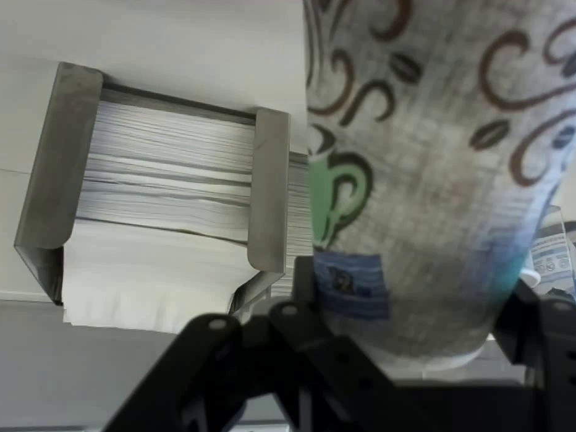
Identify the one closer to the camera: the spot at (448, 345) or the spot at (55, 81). spot at (448, 345)
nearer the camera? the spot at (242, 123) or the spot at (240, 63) spot at (240, 63)
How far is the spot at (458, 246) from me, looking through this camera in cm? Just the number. 10.5
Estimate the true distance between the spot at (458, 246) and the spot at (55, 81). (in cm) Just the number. 25.2
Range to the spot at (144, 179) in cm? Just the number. 27.9
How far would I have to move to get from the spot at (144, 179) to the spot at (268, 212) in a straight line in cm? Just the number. 7.7
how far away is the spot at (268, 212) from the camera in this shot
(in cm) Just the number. 28.1
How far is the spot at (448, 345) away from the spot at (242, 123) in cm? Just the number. 22.2
